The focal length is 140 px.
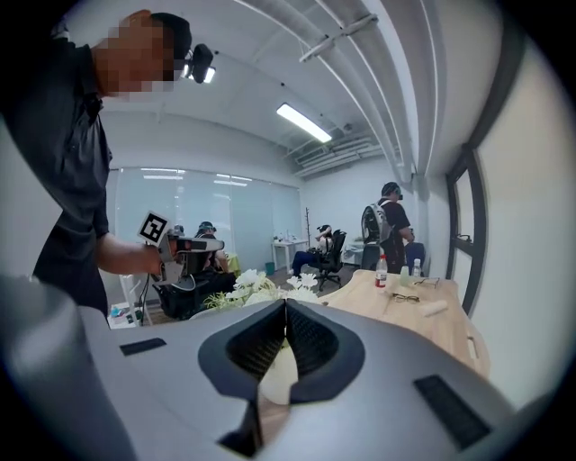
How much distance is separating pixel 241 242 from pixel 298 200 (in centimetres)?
218.9

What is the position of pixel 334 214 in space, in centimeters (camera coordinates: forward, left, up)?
(347.4, -125.0, 48.5)

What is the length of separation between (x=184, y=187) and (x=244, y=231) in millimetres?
1526

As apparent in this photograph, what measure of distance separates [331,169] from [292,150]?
3.940ft

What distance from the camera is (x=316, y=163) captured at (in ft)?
10.74

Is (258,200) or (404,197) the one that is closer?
(404,197)

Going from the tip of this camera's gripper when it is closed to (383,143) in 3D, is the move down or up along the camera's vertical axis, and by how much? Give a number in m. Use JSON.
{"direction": "up", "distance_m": 1.003}

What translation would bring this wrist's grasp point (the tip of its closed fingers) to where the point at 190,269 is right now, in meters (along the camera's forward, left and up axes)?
(0.186, 0.235, -0.039)

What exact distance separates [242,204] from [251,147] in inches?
56.48

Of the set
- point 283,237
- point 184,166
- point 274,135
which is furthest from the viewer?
point 283,237

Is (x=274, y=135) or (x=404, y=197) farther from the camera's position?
(x=274, y=135)

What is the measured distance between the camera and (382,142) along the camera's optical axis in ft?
3.60

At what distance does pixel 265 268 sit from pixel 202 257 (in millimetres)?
3016

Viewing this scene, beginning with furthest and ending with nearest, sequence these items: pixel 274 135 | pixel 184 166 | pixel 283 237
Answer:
pixel 283 237, pixel 274 135, pixel 184 166

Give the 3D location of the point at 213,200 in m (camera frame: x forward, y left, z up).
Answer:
(2.535, 1.494, 0.667)

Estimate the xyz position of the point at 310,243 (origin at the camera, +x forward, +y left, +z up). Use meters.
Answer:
(4.045, -0.717, -0.318)

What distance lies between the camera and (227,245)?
2.75 meters

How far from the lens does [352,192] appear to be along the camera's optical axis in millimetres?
3088

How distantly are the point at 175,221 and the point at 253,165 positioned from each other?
207.7cm

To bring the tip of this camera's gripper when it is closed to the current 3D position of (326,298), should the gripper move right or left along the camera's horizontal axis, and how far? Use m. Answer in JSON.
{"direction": "right", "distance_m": 0.223}

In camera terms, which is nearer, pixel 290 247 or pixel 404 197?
pixel 404 197

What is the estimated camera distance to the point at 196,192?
7.540 feet

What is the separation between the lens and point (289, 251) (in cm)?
328.1

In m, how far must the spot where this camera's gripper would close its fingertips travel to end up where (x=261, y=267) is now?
3.33

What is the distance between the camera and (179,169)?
2006 millimetres

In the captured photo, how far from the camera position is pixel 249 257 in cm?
306.9

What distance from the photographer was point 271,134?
2702 millimetres
